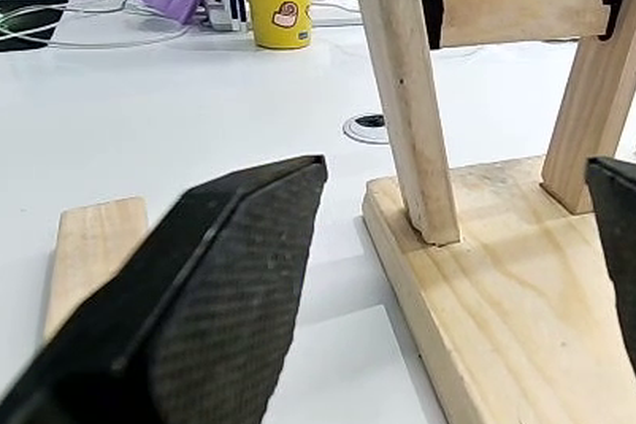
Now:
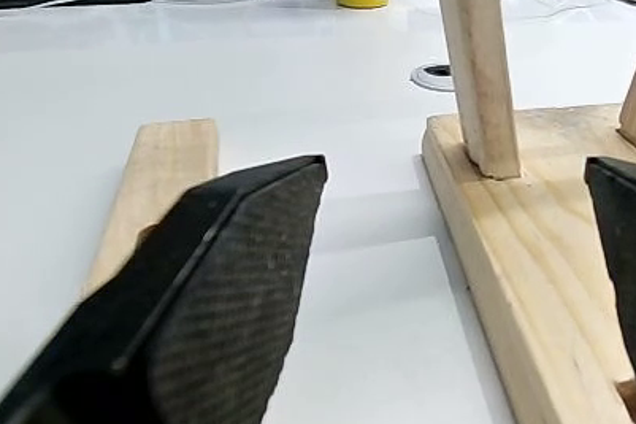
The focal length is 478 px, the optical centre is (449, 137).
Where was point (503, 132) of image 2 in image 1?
[443, 203]
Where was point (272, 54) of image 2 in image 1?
[193, 109]
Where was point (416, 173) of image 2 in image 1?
[359, 237]
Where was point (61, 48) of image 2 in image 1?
out of view
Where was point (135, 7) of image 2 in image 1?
[29, 53]
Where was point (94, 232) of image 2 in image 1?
[26, 338]
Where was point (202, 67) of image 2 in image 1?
[117, 128]
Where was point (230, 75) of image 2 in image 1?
[151, 136]
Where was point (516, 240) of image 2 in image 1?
[461, 309]
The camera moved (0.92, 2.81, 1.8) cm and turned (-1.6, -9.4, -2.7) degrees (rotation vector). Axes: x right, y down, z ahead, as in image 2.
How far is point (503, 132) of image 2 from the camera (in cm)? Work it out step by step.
In image 1: (443, 203)
Lens distortion: small
With the camera's turn undone = (443, 203) rotated by (1.6, 9.4, 2.7) degrees = (519, 192)
Parallax in y = 192 - 132 = 60 px
Pixels from centre = 192 - 137 = 55 px
Depth = (focal length · move down - pixels from centre · move ahead) / parallax = (478 · 2.81 - 55 · 1.8) / 60 = (1343.18 - 99) / 60 = 1244.18 / 60 = 20.7 cm
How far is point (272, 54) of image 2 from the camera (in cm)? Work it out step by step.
In image 1: (193, 109)
Lens distortion: small
With the camera's turn undone = (193, 109) rotated by (1.6, 9.4, 2.7) degrees = (288, 88)
Parallax in y = 88 - 54 = 34 px
Pixels from centre = 88 - 137 = -49 px
Depth = (focal length · move down - pixels from centre · move ahead) / parallax = (478 · 2.81 - (-49) · 1.8) / 34 = (1343.18 - (-88.2)) / 34 = 1431.38 / 34 = 42.1 cm
